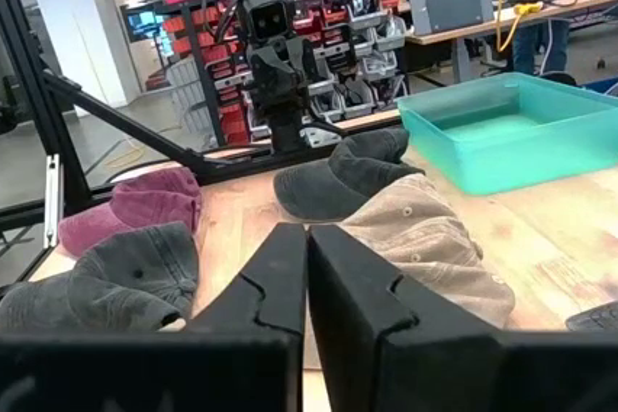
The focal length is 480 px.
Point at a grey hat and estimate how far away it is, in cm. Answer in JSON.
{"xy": [44, 308], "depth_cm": 44.1}
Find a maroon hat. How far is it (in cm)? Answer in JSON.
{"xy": [157, 199], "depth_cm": 60.9}
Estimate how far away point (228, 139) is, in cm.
281.6
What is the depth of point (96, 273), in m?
0.460
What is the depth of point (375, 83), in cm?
230.5
